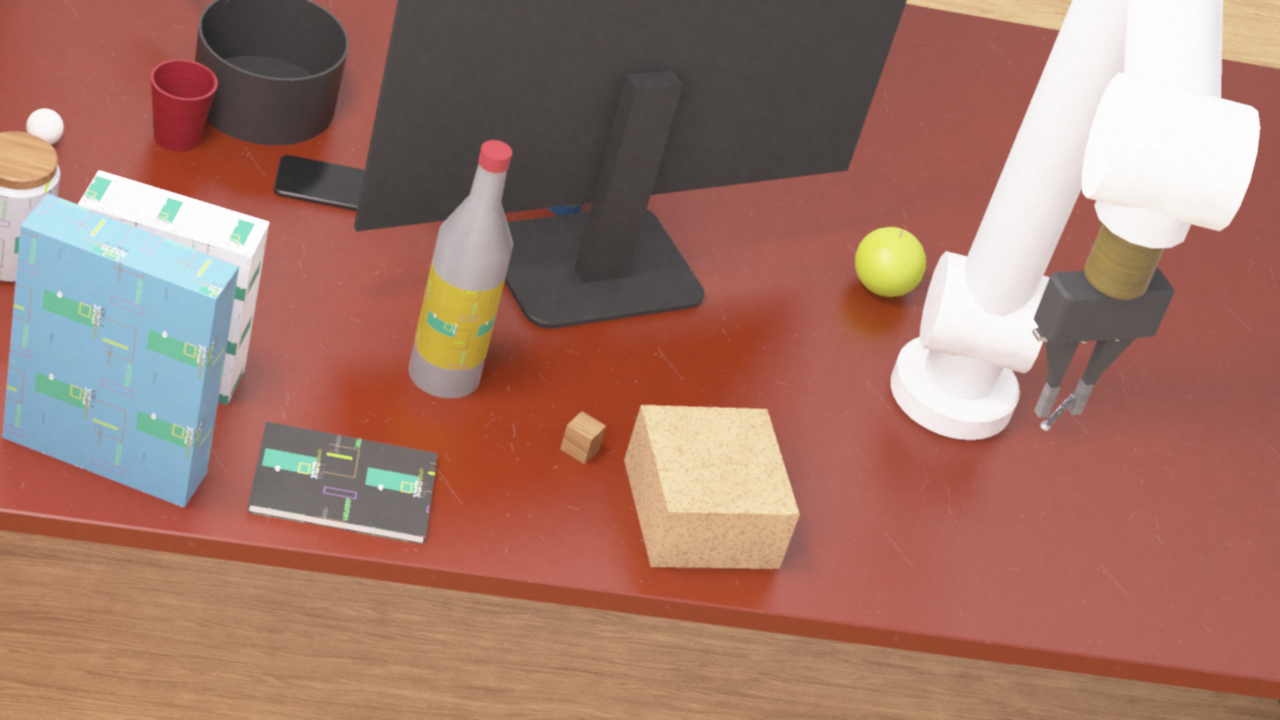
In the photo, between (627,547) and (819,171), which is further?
(819,171)

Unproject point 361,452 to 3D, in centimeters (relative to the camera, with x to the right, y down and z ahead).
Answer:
(-27.9, 9.3, 263.8)

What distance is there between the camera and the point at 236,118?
2958mm

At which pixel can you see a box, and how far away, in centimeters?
[117, 349], 244.1 centimeters

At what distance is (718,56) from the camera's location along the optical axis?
2790mm

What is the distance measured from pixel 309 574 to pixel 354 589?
0.064 m

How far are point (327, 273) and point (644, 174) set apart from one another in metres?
0.358

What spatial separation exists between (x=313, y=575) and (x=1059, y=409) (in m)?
1.446

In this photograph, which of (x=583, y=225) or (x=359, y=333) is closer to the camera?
(x=359, y=333)

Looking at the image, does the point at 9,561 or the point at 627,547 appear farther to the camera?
the point at 9,561

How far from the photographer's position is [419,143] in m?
2.691

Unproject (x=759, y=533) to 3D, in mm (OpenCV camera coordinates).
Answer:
(119, 172, 2619)

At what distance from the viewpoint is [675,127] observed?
2838 mm

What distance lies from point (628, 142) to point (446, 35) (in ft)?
0.882

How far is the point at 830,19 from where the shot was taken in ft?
9.267

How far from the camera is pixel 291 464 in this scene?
2605 mm

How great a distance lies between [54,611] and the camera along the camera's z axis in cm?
339.6

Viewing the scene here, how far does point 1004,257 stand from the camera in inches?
107.61

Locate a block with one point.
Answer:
(583, 437)
